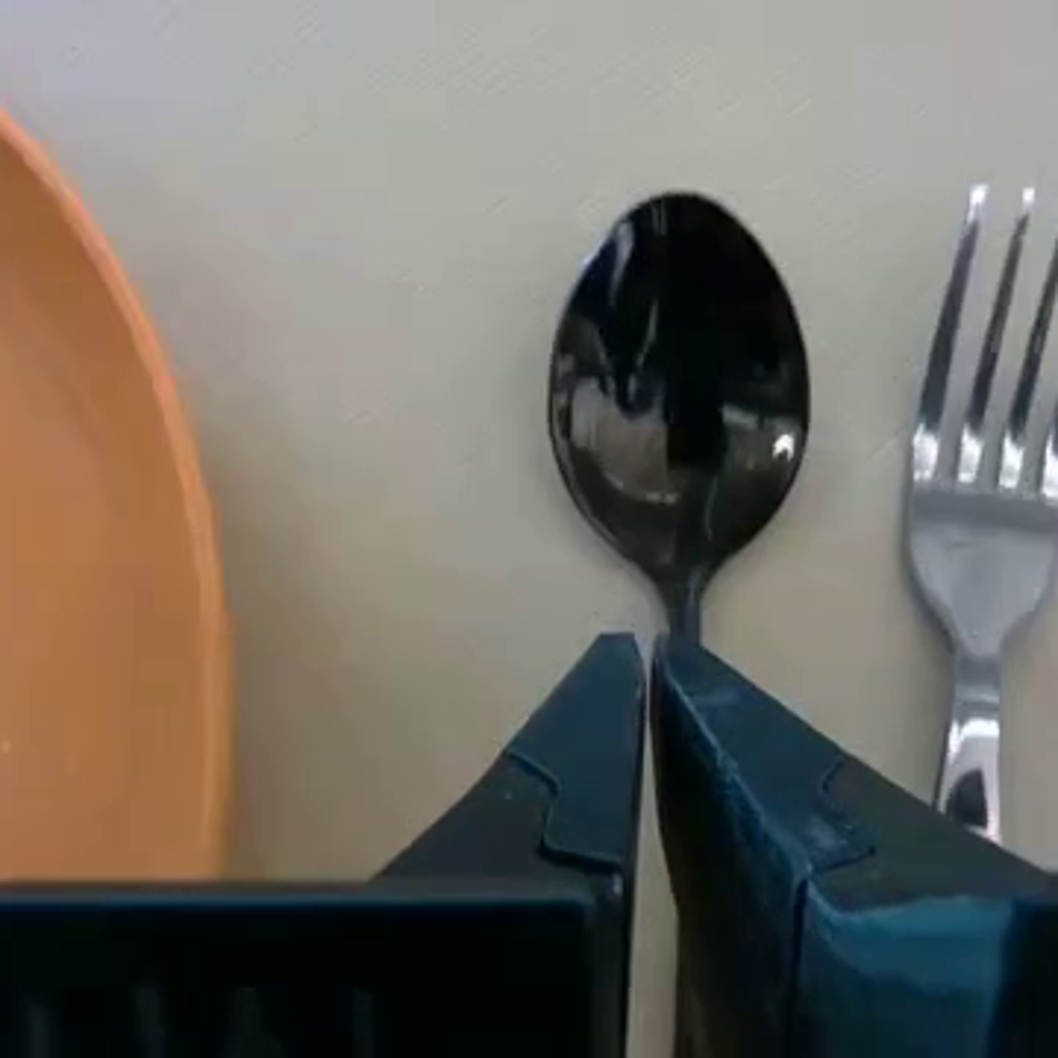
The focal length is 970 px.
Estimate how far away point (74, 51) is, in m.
0.177
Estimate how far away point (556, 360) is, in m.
0.150
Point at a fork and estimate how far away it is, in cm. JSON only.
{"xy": [1006, 442], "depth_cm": 15.4}
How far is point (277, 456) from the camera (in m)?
0.162
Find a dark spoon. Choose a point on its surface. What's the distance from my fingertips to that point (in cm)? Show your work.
Where the fingertips would meet: at (666, 693), depth ≈ 10.9 cm
Dark spoon: at (680, 371), depth ≈ 14.9 cm
Ahead = object depth − fingertip depth = 14.9 − 10.9 = 4.0 cm
Right of the fingertips ≈ 0.6 cm
Down from the fingertips ≈ -4.3 cm
Total distance = √(ahead² + right² + down²) = √(4.0² + 0.6² + (-4.3)²) = 5.9 cm
